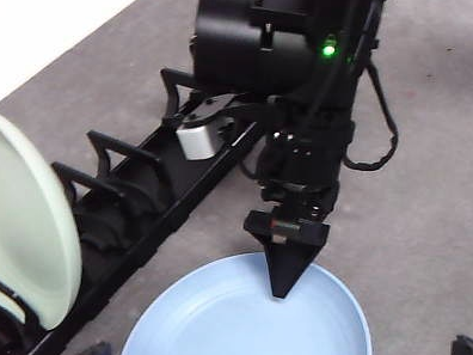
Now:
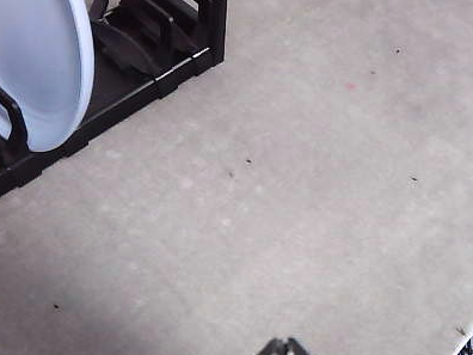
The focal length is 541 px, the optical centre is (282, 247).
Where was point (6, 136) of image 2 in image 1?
[122, 227]
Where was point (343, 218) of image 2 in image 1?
[438, 209]
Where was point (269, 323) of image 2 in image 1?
[390, 325]
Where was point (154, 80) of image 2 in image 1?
[231, 146]
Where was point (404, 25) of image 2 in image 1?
[448, 26]
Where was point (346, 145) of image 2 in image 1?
[422, 144]
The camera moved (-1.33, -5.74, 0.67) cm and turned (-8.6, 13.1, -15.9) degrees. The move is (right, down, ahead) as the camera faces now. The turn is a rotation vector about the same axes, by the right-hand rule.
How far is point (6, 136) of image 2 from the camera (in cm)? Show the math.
Match in image 1: (122, 227)
Lens distortion: small
With the camera's turn undone = (122, 227) rotated by (8.6, -13.1, 15.9) degrees = (-4, 71)
Shift in y = 71 − 136 = -65 px
Pixels from centre = 71 − 247 = -176 px
Depth = (focal length × move down − pixels from centre × move ahead) / shift = (541 × (-5.74) − (-176) × 0.67) / (-65) = (-3105.34 − (-117.92)) / (-65) = -2987.42 / (-65) = 46.0 cm
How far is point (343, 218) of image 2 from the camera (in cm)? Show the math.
Match in image 1: (438, 209)
Lens distortion: small
With the camera's turn undone = (438, 209) rotated by (8.6, -13.1, 15.9) degrees = (328, 157)
Shift in y = 157 − 218 = -61 px
Pixels from centre = 157 − 247 = -90 px
Depth = (focal length × move down − pixels from centre × move ahead) / shift = (541 × (-5.74) − (-90) × 0.67) / (-61) = (-3105.34 − (-60.3)) / (-61) = -3045.04 / (-61) = 49.9 cm
